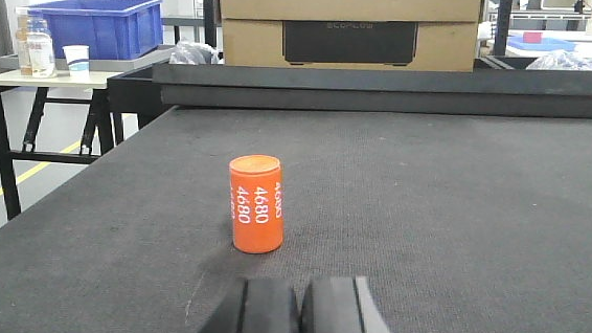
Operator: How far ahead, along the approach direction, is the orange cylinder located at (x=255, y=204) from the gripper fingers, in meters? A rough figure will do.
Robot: 0.30 meters in the pointing direction.
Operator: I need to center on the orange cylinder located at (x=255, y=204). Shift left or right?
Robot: That's left.
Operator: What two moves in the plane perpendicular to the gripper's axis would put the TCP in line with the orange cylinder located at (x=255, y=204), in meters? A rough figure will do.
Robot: Shift 0.03 meters left and 0.13 meters down.
